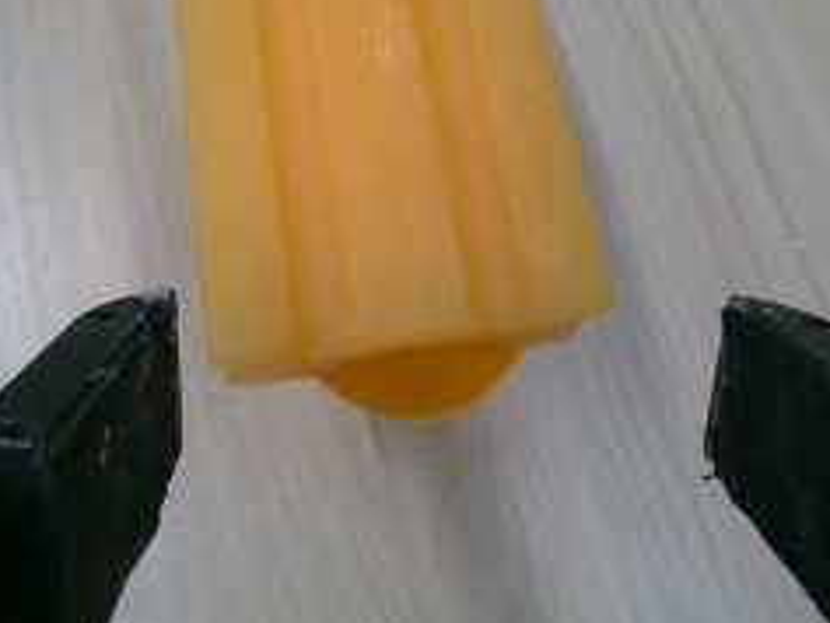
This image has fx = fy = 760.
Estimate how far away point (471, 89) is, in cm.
14.3
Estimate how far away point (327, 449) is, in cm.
20.8
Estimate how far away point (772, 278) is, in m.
0.23
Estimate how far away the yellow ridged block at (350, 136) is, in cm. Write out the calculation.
Physical span ≈ 7.0 cm
Edge pixels: (192, 149), (565, 119)
Span in pixels = sqrt((565 - 192)^2 + (149 - 119)^2) = 374 px
Depth = focal length * physical span / span in pixels = 760 * 7.0 / 374 = 14.2 cm
